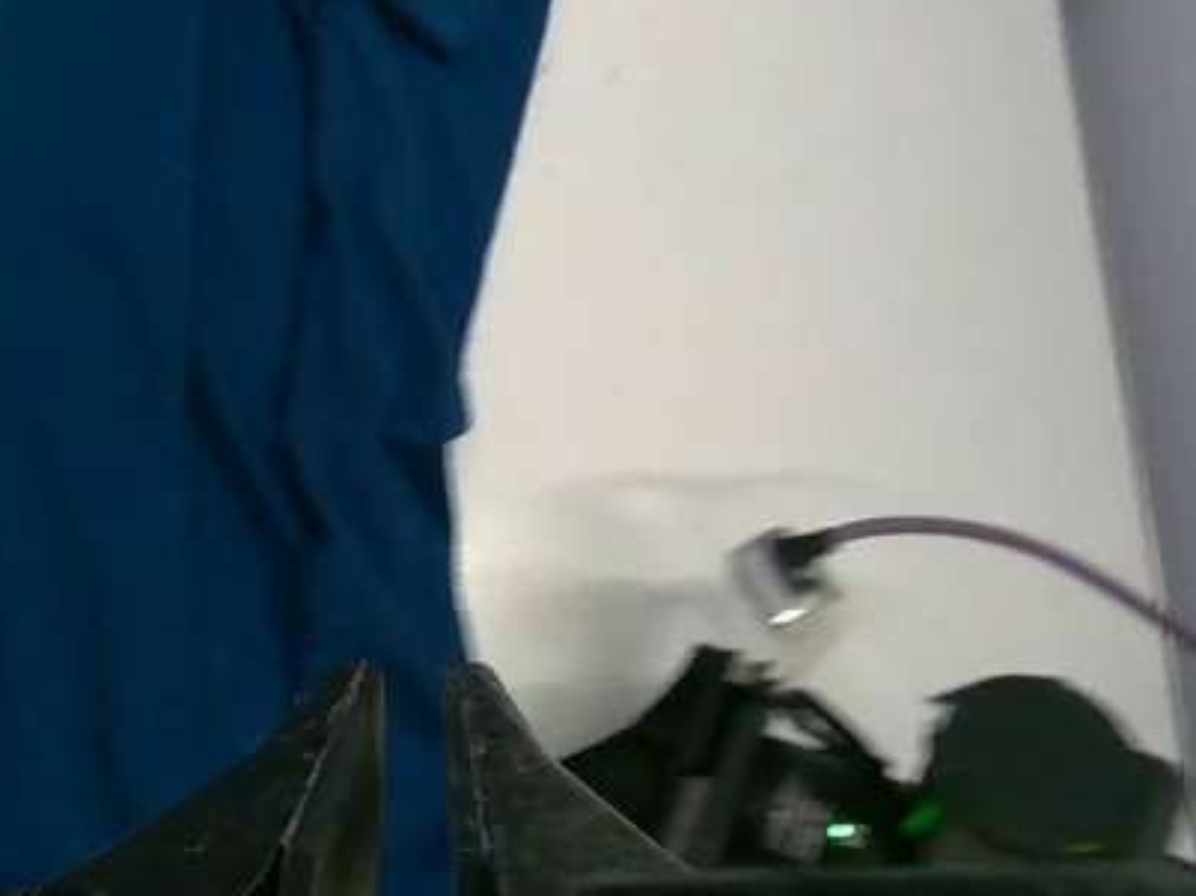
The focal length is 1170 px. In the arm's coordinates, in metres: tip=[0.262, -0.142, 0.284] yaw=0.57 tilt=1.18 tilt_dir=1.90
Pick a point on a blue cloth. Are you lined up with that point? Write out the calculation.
Blue cloth: at (230, 138)
Spot straight below the gripper: (22, 767)
Error right in the picture ≈ 0.059 m
Error up in the picture ≈ 0.244 m
Picture right, in the arm's axes = (cos(yaw), sin(yaw)) = (cos(0.57), sin(0.57)) = (0.842, 0.540)
Picture up, in the arm's axes = (-sin(yaw), cos(yaw)) = (-0.540, 0.842)
Move = error right × picture right + error up × picture up = 0.059 × (0.842, 0.540) + 0.244 × (-0.540, 0.842) = (-0.082, 0.237) m
Target = tip + move = (0.262, -0.142) + (-0.082, 0.237) = (0.180, 0.095) m
Length of the move = √((-0.082)² + 0.237²) = 0.251 m
Lined up (within 0.02 m)? 0.251 ≥ 0.02, so no
